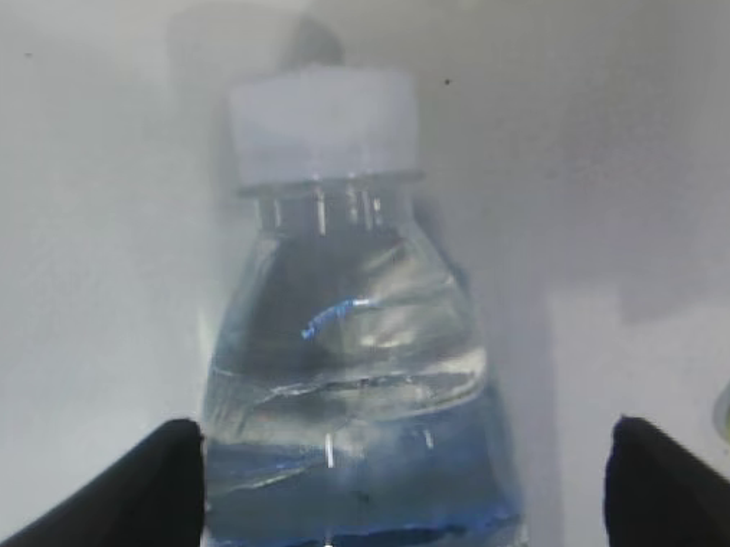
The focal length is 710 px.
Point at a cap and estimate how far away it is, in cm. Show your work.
Pixel: (316, 123)
Opposite edges: (318, 66), (331, 178)
Apparent size = √((331 - 318)² + (178 - 66)²) = 113 px
Physical size ≈ 1.7 cm
Distance from the camera = focal length · physical size / apparent size = 710 · 1.7 / 113 = 10.7 cm
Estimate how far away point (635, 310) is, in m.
0.163
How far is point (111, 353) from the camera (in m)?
0.159
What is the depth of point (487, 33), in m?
0.150
